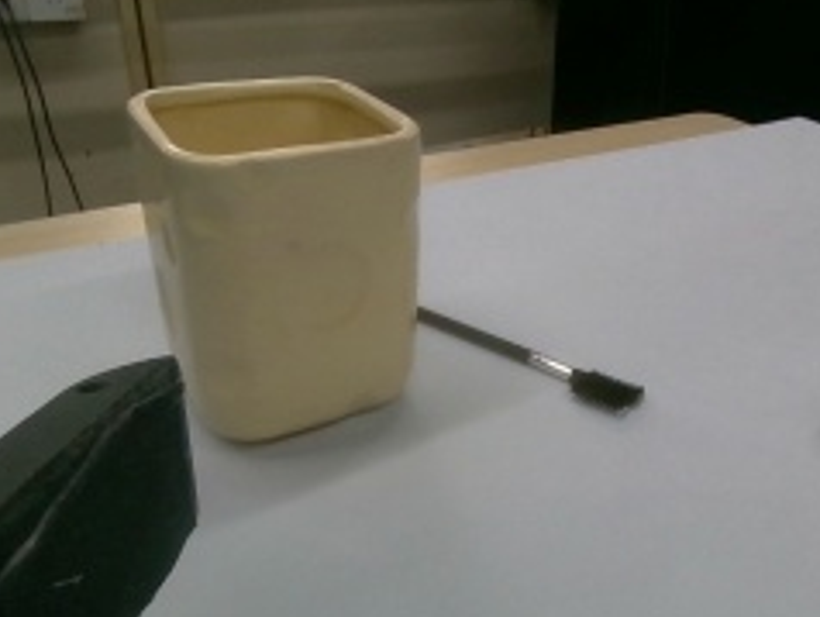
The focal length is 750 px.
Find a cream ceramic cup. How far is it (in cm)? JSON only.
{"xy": [273, 156], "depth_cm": 21.4}
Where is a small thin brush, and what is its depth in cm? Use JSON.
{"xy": [597, 387], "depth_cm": 30.6}
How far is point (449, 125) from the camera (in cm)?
180.7
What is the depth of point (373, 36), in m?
1.585
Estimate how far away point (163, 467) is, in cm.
8.3
